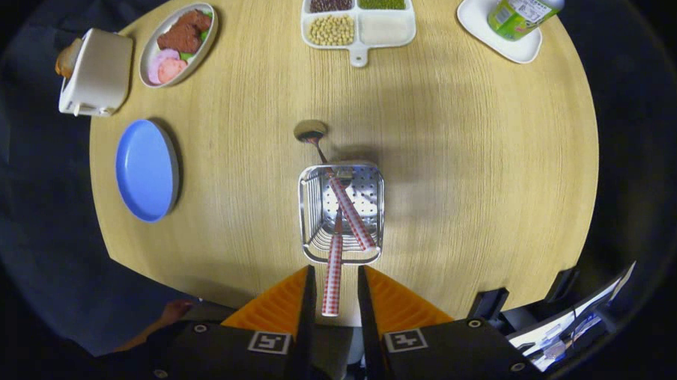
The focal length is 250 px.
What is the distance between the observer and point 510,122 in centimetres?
24.9

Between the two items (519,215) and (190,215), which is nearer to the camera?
(519,215)

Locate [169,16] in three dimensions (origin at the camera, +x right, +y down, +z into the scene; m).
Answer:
(-0.348, -0.395, 0.279)

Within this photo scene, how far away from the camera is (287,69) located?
28.9 cm

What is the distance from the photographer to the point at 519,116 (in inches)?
9.63

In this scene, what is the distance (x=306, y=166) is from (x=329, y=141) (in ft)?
0.153

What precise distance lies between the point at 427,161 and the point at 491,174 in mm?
89

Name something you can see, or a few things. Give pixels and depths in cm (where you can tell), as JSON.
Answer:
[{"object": "wire cutlery holder", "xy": [341, 212]}, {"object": "table", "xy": [463, 138], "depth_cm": 26.6}, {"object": "blue plate", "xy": [147, 170], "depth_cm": 36.2}, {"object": "metal spoon bowl", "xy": [311, 132], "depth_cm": 28.6}, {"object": "checked handle", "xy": [332, 282], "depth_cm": 19.2}]

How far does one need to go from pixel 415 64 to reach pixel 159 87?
411mm

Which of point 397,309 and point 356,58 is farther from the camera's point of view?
point 356,58

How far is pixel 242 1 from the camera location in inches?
10.96

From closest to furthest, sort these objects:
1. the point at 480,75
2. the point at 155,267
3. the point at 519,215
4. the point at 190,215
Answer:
1. the point at 480,75
2. the point at 519,215
3. the point at 190,215
4. the point at 155,267

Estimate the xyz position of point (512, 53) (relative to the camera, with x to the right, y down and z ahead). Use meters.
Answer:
(0.244, -0.208, 0.221)

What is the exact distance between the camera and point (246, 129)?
0.315 meters

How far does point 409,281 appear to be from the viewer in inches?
12.47

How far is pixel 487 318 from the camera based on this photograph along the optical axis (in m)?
0.301

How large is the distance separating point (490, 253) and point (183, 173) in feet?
1.615

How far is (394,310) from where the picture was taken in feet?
0.306
